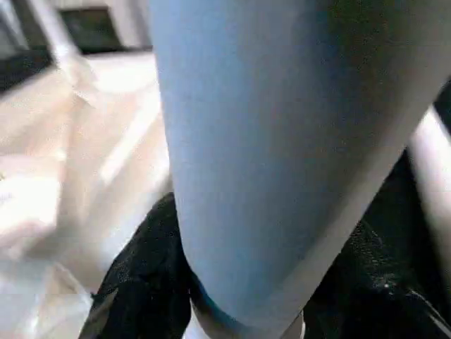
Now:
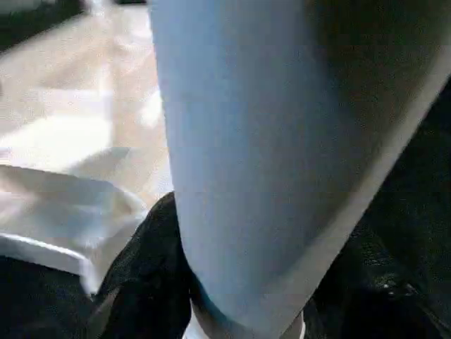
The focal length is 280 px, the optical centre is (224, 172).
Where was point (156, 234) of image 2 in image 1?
on the gripper
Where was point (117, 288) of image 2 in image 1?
on the gripper
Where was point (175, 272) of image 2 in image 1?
on the gripper
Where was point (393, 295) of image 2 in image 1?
on the gripper
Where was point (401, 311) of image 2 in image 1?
on the gripper
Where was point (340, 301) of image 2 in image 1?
on the gripper
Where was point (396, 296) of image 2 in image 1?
on the gripper
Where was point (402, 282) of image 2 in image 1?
on the gripper
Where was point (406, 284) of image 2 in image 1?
on the gripper
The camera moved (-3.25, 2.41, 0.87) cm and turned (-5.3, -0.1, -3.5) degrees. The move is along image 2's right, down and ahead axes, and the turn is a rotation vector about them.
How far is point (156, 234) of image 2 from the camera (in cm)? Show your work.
Same point in image 1: it moves with the camera, so can't triangulate
Depth ≈ 7.6 cm
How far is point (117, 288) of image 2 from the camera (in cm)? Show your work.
Same point in image 1: it moves with the camera, so can't triangulate
Depth ≈ 6.1 cm
